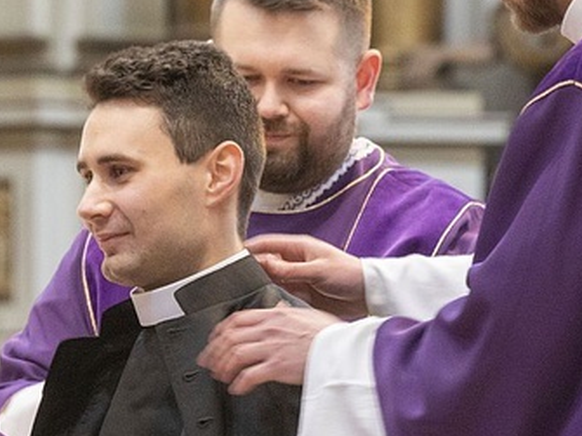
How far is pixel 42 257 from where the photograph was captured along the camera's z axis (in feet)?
51.0

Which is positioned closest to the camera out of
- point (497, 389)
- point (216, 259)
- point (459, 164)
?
point (497, 389)

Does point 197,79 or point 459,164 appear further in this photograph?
point 459,164

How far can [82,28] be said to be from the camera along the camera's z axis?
16035 millimetres

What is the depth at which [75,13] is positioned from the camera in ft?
52.5

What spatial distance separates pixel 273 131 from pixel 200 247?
1028 millimetres

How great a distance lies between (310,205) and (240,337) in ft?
5.54

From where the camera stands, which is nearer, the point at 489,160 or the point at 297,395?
the point at 297,395

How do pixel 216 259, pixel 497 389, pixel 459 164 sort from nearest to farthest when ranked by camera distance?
1. pixel 497 389
2. pixel 216 259
3. pixel 459 164

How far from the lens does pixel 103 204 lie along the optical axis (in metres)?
6.51

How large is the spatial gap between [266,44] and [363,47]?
10.6 inches

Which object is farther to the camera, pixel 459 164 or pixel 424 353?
pixel 459 164

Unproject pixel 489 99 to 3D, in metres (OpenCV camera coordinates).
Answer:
(0.74, -0.44, 16.69)

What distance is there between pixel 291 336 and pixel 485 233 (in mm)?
347

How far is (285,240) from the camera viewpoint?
22.5 feet

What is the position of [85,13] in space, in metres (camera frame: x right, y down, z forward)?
(-0.74, -0.75, 16.10)

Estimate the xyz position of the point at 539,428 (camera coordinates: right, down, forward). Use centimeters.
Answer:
(31, 27, 560)

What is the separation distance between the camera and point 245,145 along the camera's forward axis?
6.70 m

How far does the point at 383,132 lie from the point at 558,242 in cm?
1012

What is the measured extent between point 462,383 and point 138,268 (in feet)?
3.37

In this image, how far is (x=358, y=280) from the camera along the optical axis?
271 inches

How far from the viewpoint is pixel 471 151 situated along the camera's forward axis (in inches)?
623

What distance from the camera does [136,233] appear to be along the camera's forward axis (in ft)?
21.4
